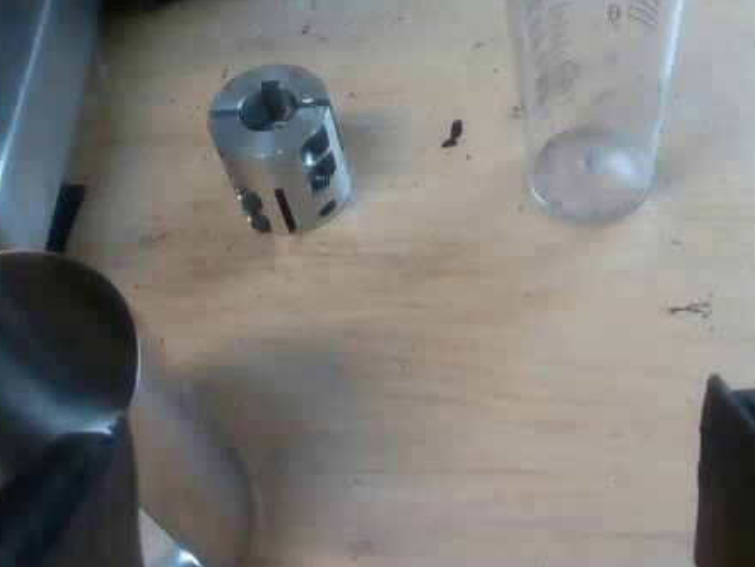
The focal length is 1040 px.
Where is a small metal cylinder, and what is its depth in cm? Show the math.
Position in the image: (272, 118)
Edge pixels: (254, 69), (308, 229)
Apparent span = √((308 − 254)² + (229 − 69)²) = 169 px
Physical span ≈ 5.6 cm
Depth = focal length × physical span ÷ apparent span = 1040 × 5.6 ÷ 169 = 34.5 cm
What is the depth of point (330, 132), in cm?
34.0
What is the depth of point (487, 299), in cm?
33.3
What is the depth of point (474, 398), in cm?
31.3
